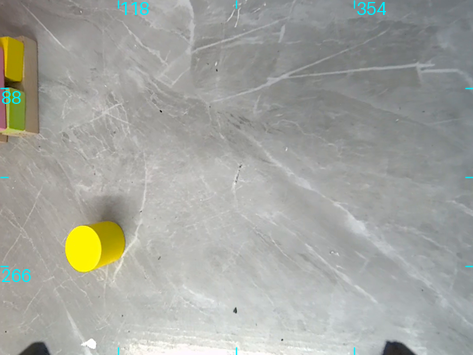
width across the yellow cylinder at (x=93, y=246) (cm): 2.9
